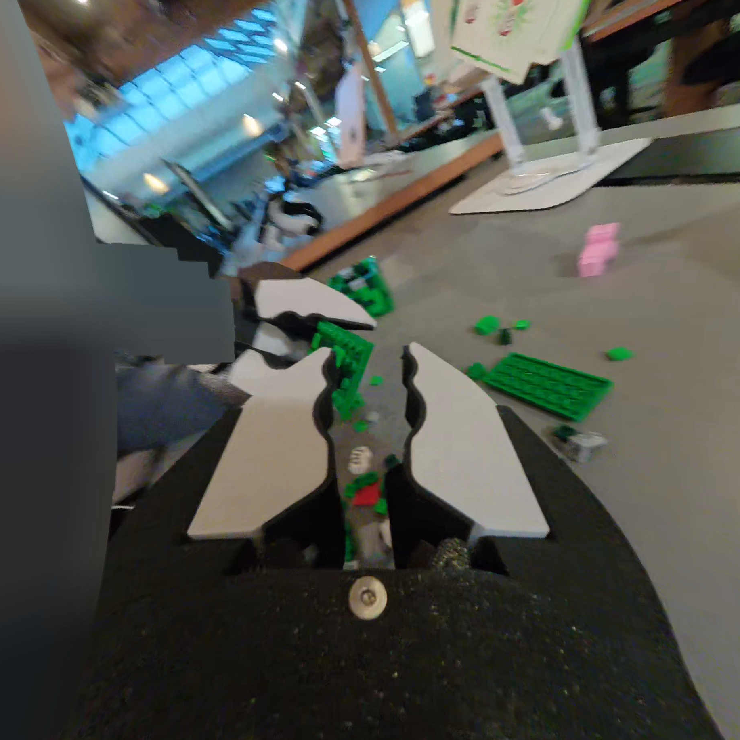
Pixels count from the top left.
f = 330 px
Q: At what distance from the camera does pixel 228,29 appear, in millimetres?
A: 4670mm.
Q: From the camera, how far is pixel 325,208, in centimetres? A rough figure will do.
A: 102cm.
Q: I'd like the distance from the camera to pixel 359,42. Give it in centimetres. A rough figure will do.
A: 438cm.
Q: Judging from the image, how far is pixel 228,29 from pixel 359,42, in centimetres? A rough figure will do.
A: 194cm.
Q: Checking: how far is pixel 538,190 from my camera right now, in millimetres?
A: 440mm.
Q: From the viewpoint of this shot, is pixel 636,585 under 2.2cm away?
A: No.
